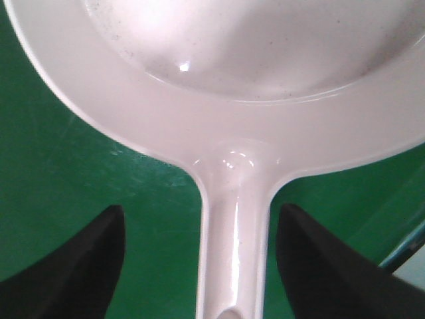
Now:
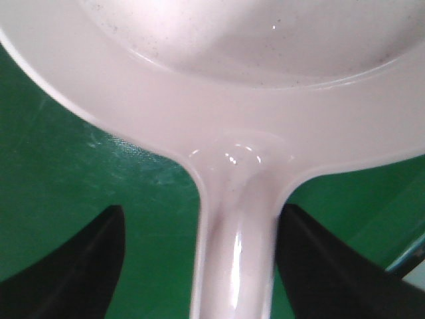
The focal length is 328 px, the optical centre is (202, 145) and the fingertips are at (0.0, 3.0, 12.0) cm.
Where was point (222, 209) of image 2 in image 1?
[221, 205]
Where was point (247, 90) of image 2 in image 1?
[246, 102]
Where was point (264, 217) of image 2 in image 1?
[256, 211]
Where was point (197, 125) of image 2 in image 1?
[201, 136]
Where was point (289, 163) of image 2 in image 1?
[277, 166]
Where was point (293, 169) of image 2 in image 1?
[281, 171]
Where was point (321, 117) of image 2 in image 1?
[308, 125]
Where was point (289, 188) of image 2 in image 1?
[275, 187]
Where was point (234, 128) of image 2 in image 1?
[233, 137]
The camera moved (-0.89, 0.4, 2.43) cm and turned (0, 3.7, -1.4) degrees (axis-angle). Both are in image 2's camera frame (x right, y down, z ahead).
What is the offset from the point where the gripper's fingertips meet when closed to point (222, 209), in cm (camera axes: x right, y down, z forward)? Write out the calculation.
Same point in image 1: (221, 205)
Lens distortion: small
Corrected for the turn = (221, 205) rotated by (0, -3.7, 1.4) degrees = (198, 205)
Shift in x = 198 − 222 = -24 px
Pixels from centre = 198 − 202 = -4 px
Depth = (focal length × move right − pixels from centre × move ahead) ÷ shift = (328 × (-0.89) − (-4) × 2.43) ÷ (-24) = (-291.92 − (-9.72)) ÷ (-24) = -282.2 ÷ (-24) = 11.8 cm
Right of the camera = (x − centre x) × depth ÷ focal length = (222 − 202) × 11.8 ÷ 328 = 0.7 cm
Down from the camera = (y − centre y) × depth ÷ focal length = (209 − 145) × 11.8 ÷ 328 = 2.3 cm
From the fingertips = (right, down, depth) − fingertips = (0.7, 2.3, 11.8) − (0.0, 3.0, 12.0) = (0.7, -0.7, -0.2) cm
Between the fingers? yes
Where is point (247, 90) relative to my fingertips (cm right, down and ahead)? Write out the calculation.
Same point in image 1: (246, 102)
Lens distortion: small
Corrected for the turn = (246, 102) rotated by (0, -3.7, 1.4) degrees = (226, 103)
Shift in x = 226 − 247 = -21 px
Pixels from centre = 226 − 202 = 24 px
Depth = (focal length × move right − pixels from centre × move ahead) ÷ shift = (328 × (-0.89) − 24 × 2.43) ÷ (-21) = (-291.92 − 58.32) ÷ (-21) = -350.24 ÷ (-21) = 16.7 cm
Right of the camera = (x − centre x) × depth ÷ focal length = (247 − 202) × 16.7 ÷ 328 = 2.3 cm
Down from the camera = (y − centre y) × depth ÷ focal length = (90 − 145) × 16.7 ÷ 328 = -2.8 cm
From the fingertips = (right, down, depth) − fingertips = (2.3, -2.8, 16.7) − (0.0, 3.0, 12.0) = (2.3, -5.8, 4.7) cm
Between the fingers? no
